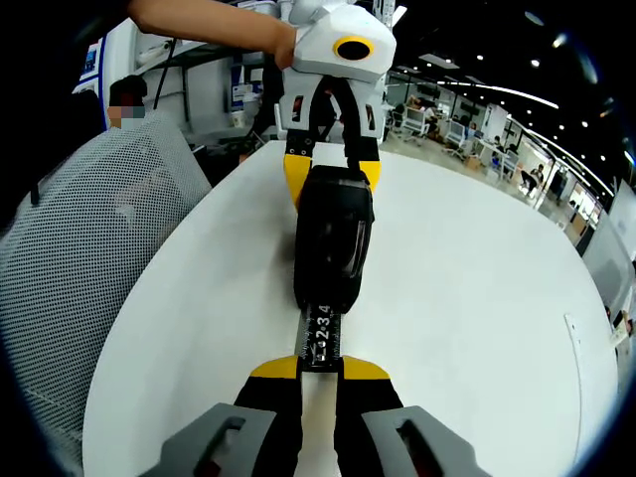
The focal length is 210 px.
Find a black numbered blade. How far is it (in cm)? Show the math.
Location: (321, 343)
Edges: (304, 338), (339, 339)
Size in the image = sqrt((339 - 304)^2 + (339 - 338)^2) = 35 px
Actual size ≈ 2.2 cm
Depth = focal length * actual size / size in the image = 210 * 2.2 / 35 = 13.2 cm
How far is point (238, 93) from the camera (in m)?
1.610
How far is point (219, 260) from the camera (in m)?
0.176
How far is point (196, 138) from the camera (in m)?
0.903
